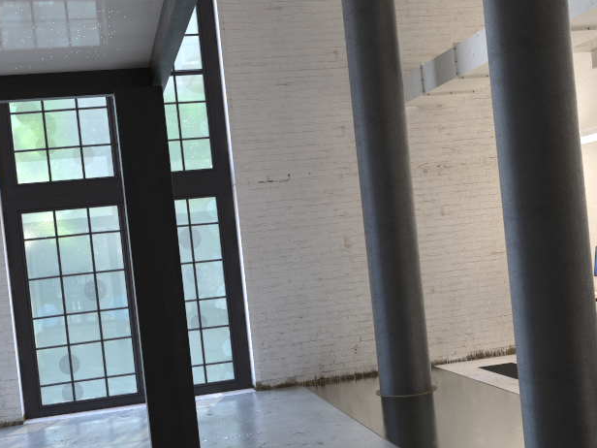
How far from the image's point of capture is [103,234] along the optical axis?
31.0 ft

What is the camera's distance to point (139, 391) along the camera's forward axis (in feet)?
31.0

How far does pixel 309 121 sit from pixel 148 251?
6966mm

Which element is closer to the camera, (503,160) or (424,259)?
(503,160)

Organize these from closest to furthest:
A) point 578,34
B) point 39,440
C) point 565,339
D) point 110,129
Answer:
point 565,339
point 578,34
point 39,440
point 110,129

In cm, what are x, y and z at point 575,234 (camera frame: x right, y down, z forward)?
(173, 6, 536)

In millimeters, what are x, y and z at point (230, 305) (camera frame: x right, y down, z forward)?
(-770, 924, 9659)

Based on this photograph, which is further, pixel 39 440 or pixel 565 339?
pixel 39 440

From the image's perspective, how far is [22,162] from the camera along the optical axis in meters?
9.28

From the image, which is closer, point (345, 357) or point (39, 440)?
point (39, 440)

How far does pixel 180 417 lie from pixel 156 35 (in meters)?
1.24

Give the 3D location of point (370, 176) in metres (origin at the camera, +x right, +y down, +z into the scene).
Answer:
(0.71, -0.46, 8.42)

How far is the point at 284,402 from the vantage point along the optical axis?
859cm

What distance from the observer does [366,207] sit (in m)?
8.49

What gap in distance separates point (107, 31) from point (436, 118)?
787cm

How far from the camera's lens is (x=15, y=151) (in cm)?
926

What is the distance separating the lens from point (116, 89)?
2843 millimetres

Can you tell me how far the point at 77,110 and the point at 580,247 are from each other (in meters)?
5.98

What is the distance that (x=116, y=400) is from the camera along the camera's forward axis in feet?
30.7

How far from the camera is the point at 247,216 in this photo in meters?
9.48

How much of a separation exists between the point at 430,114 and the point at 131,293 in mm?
3972

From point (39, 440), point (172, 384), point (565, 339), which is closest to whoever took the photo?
point (172, 384)

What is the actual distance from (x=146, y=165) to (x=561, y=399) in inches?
139
